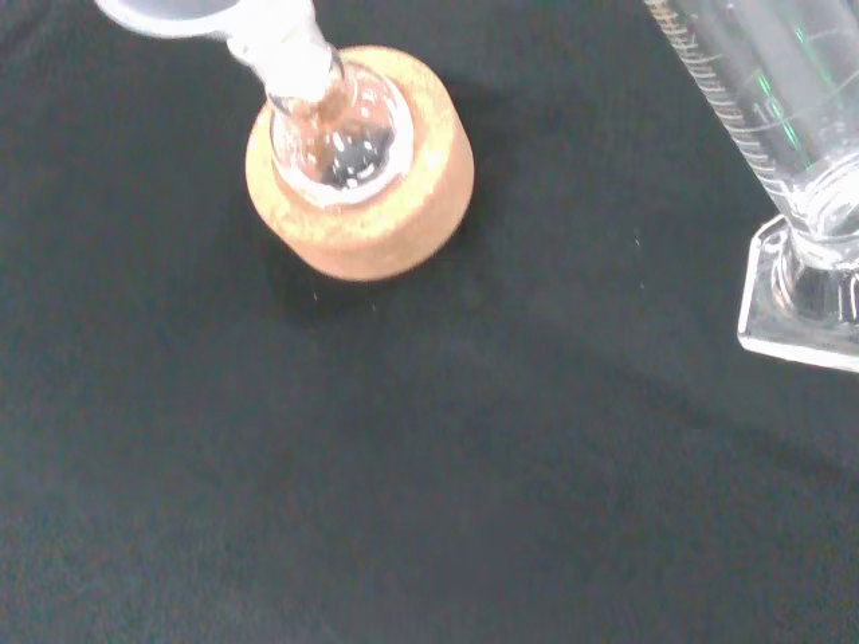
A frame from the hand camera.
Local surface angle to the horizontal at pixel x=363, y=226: 6 deg
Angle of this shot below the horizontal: 65 deg
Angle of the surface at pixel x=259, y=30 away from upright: 20 deg
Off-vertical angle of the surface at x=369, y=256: 0 deg
